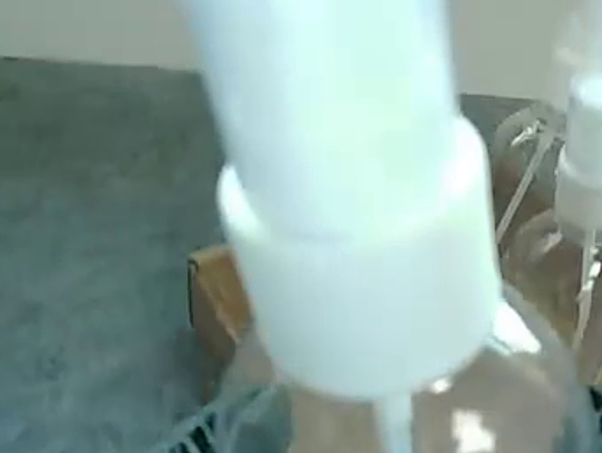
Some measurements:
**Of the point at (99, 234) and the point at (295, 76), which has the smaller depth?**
The point at (295, 76)

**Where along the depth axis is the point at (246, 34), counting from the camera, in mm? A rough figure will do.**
61 mm

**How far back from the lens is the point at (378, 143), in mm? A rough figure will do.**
66 mm

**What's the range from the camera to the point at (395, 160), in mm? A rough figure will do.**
67 mm

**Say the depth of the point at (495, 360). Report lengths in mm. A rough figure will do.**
82 mm

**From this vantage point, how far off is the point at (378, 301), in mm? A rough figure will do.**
72 mm

